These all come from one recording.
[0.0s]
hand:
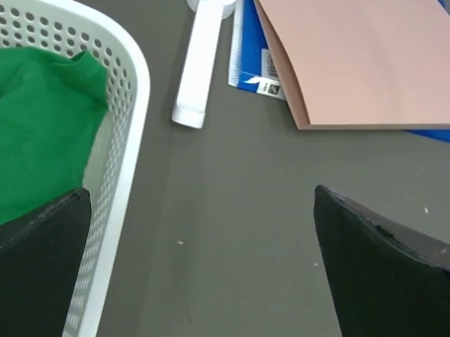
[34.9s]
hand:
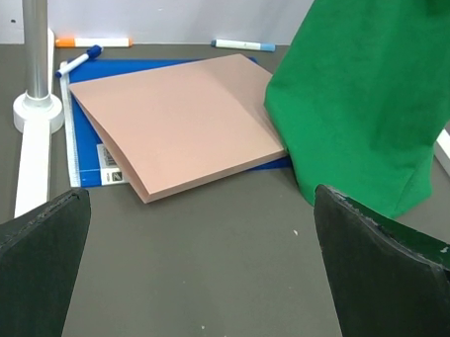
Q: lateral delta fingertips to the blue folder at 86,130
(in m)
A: left 0.141 m
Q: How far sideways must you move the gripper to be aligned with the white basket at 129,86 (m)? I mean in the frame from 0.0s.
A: left 0.058 m
